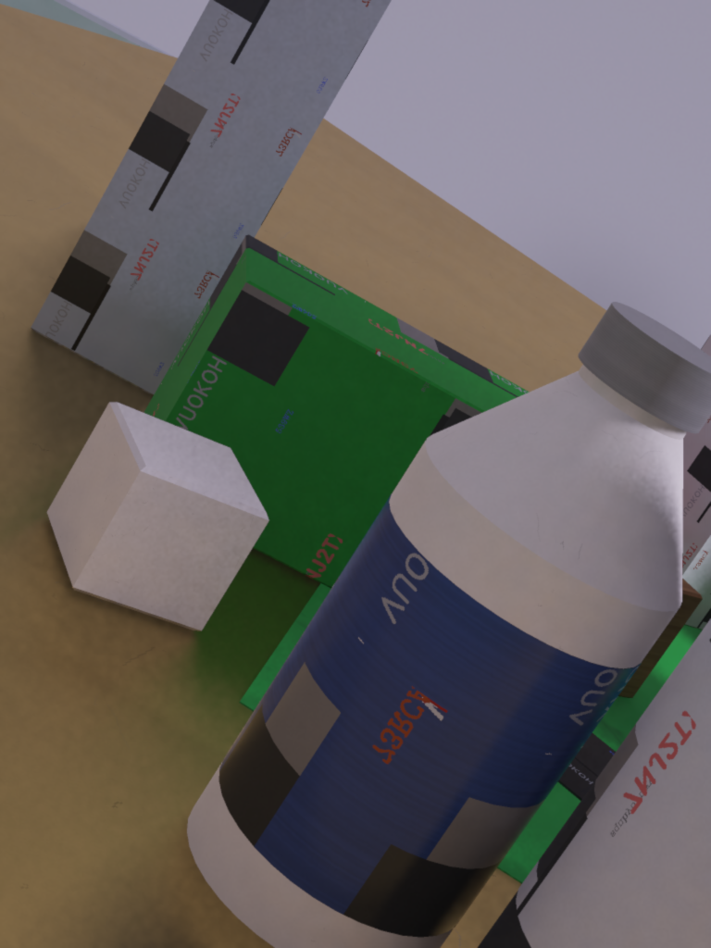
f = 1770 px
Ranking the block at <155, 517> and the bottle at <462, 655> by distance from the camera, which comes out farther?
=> the block
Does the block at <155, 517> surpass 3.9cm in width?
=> yes
